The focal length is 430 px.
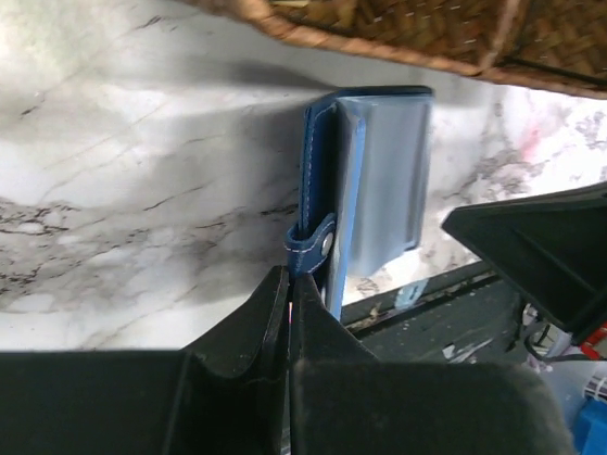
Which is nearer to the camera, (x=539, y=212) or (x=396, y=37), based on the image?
(x=396, y=37)

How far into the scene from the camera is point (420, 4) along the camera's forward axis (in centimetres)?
17.2

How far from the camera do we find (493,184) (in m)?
0.334

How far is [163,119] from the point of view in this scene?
0.537 ft

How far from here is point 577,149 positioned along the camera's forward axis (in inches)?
16.35

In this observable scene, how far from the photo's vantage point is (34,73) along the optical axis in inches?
5.30

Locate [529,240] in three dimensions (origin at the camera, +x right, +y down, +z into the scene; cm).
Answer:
(11.1, 0.6, 20.7)

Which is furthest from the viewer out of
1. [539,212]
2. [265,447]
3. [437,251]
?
[437,251]

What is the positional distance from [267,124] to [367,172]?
53 mm

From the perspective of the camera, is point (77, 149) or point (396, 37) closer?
point (77, 149)

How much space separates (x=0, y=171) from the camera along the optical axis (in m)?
0.137

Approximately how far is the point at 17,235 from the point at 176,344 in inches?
3.26

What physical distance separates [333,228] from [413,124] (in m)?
0.090

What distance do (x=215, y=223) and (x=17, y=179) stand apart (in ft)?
0.250

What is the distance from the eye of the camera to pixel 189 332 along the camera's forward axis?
0.652 feet

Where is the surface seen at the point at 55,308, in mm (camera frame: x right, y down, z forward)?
(-93, 31, 159)

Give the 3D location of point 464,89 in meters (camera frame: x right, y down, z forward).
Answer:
(0.105, -0.090, 0.276)

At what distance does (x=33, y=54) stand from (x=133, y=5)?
3.7cm

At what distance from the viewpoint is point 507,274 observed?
216 millimetres

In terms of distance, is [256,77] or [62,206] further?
[256,77]

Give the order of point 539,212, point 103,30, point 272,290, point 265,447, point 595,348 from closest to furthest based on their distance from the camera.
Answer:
point 265,447 < point 272,290 < point 103,30 < point 595,348 < point 539,212

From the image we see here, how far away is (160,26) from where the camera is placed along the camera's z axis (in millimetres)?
153

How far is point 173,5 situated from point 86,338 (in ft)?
0.433
